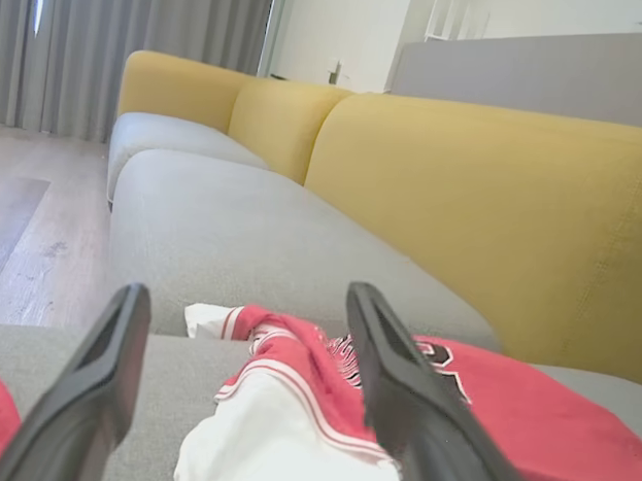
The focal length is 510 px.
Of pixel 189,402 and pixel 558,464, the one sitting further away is pixel 558,464.
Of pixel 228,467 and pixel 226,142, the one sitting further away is pixel 226,142.
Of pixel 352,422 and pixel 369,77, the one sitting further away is pixel 369,77.
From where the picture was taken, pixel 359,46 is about 87.0 inches away.
